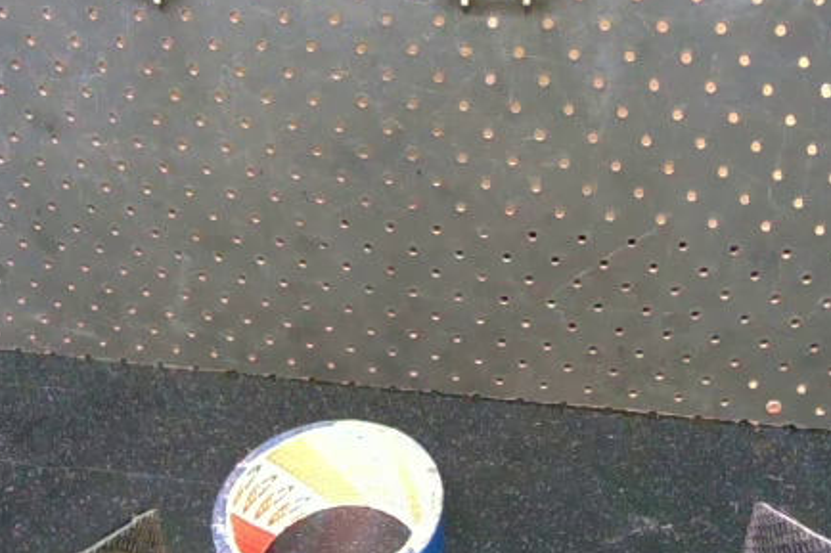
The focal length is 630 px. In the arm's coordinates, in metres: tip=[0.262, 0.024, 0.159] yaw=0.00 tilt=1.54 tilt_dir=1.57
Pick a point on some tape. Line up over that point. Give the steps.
Tape: at (332, 538)
Spot straight below the gripper: below the image
Gap right in the image ~ -0.058 m
Gap up in the image ~ 0.126 m
Image right, in the arm's axes = (cos(yaw), sin(yaw)) = (cos(0.00), sin(0.00)) = (1.000, 0.000)
Image up, in the arm's axes = (-sin(yaw), cos(yaw)) = (0.000, 1.000)
Move = gap right * image right + gap up * image up = -0.058 * (1.000, 0.000) + 0.126 * (0.000, 1.000) = (-0.058, 0.126) m
Goal = tip + move = (0.262, 0.024) + (-0.058, 0.126) = (0.204, 0.150) m
Length of the move = sqrt((-0.058)**2 + 0.126**2) = 0.139 m
Already lined up (within 0.02 m)? 0.139 >= 0.02, so no
